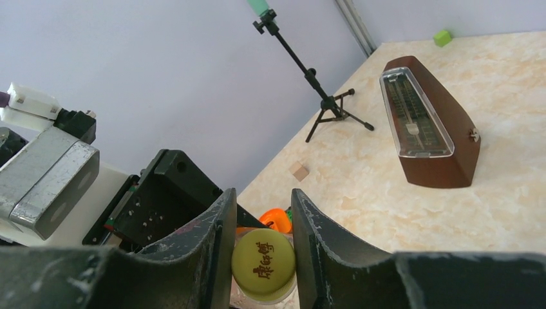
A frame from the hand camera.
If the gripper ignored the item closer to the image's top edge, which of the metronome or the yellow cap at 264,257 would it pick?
the yellow cap
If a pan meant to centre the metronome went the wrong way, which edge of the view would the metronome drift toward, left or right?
right
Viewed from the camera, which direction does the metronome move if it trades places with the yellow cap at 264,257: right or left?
left
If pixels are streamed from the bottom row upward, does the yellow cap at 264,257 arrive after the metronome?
no
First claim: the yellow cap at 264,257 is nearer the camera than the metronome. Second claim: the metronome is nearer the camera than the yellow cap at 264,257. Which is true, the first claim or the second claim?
the first claim
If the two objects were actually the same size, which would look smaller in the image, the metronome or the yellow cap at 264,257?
the metronome
